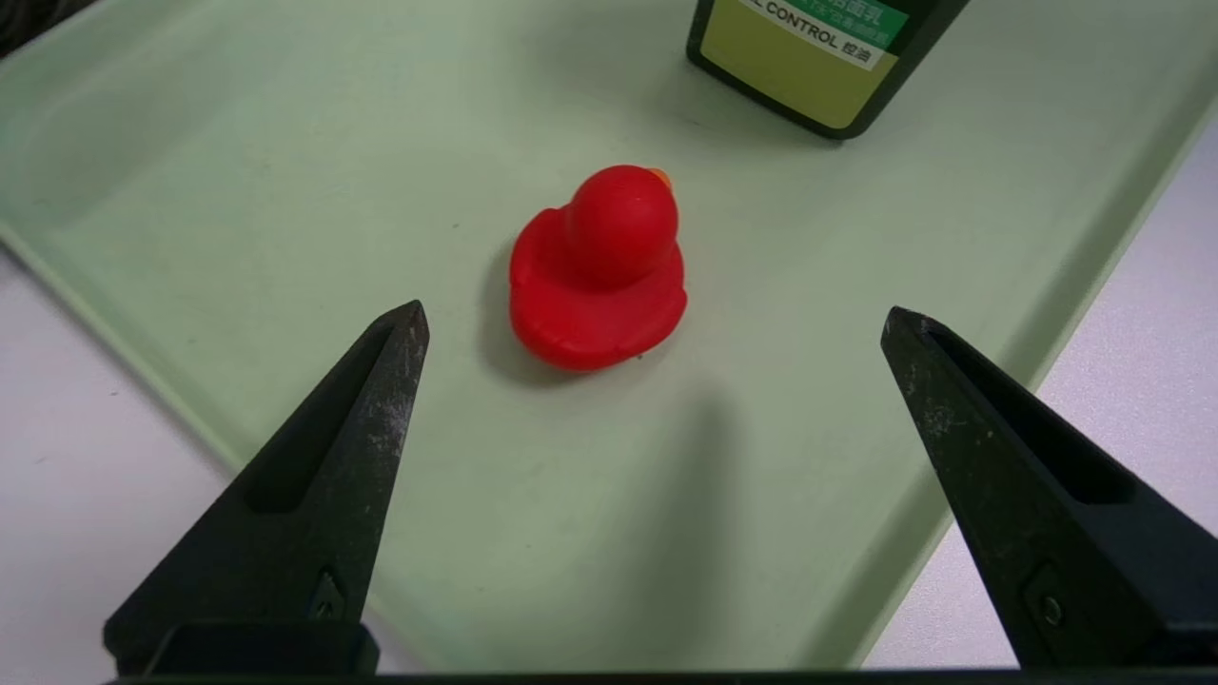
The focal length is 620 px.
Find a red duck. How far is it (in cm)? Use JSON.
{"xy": [599, 270], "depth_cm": 14.3}
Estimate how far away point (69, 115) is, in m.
0.172
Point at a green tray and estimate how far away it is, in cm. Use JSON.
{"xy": [191, 191], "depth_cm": 16.9}
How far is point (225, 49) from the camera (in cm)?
18.4
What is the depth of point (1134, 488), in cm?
7.4
